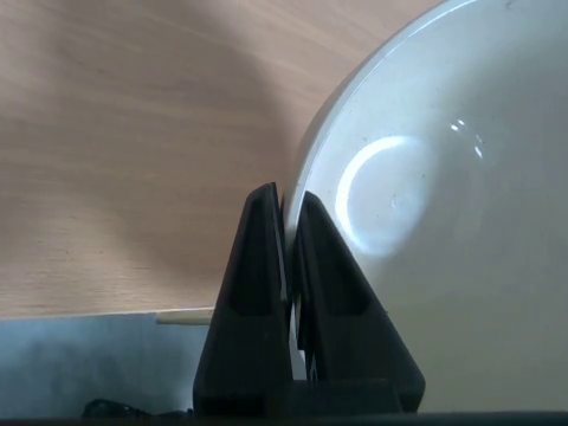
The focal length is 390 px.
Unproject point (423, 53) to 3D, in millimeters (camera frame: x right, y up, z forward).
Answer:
(44, 51, 127)

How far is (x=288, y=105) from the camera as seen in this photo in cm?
23.6

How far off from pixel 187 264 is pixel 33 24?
0.117 m

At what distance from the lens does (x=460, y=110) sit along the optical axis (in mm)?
154

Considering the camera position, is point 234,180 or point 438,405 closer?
point 438,405

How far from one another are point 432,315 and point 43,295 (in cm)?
15.3

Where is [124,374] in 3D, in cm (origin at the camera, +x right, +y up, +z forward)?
(-36.2, -36.7, 83.9)

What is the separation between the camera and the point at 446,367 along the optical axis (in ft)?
0.516

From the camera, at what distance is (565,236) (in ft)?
0.529

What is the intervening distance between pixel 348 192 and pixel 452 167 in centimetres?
4.7

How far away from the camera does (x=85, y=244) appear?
14.0 cm

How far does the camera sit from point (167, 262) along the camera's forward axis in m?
0.160

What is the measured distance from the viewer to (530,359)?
15.5 centimetres

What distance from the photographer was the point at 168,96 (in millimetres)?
182

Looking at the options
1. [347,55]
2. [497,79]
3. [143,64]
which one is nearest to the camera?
[497,79]

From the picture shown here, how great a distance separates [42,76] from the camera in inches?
5.71

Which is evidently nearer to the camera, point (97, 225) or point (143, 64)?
point (97, 225)

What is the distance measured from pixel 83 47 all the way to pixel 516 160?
0.188m

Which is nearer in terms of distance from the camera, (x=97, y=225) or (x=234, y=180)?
(x=97, y=225)

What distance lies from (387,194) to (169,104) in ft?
0.357

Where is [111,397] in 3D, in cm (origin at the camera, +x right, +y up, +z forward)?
(-38.2, -40.8, 81.5)

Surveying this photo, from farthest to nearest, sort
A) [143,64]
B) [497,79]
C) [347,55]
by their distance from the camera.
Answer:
1. [347,55]
2. [143,64]
3. [497,79]
